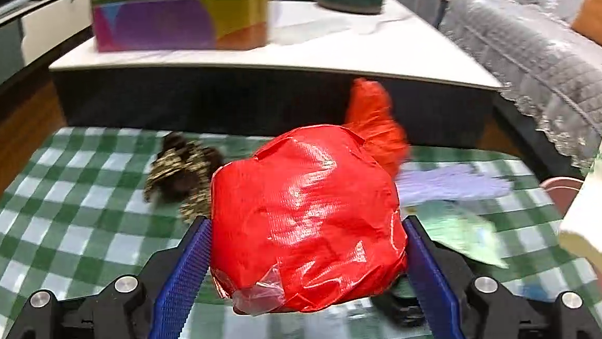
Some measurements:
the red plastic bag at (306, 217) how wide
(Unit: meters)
Roughly 0.07 m.
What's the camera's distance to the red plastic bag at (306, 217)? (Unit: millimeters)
About 103 mm from the camera.
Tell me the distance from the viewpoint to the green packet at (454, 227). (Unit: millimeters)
Close to 252 mm.
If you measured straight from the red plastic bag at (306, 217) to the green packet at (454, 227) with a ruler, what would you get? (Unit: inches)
Looks like 8 in.
